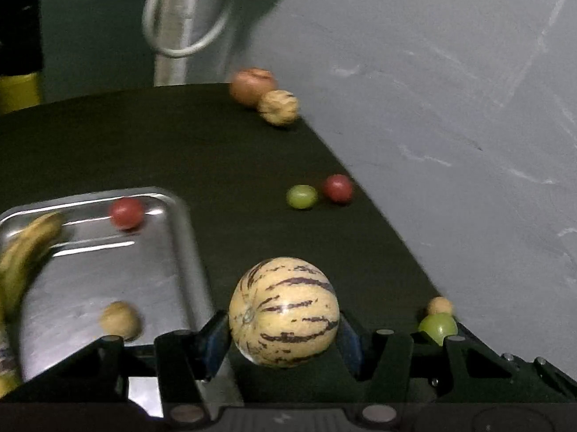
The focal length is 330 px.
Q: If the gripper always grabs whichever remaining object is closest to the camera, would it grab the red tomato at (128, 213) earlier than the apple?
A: Yes.
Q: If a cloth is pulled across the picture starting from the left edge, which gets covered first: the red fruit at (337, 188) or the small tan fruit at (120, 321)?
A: The small tan fruit.
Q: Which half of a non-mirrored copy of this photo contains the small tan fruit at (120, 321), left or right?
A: Left.
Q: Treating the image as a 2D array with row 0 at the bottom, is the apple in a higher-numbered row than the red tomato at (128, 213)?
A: Yes.
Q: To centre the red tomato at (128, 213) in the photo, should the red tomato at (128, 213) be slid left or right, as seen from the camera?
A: Right.
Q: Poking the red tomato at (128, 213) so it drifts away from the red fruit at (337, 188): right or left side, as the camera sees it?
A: Right.
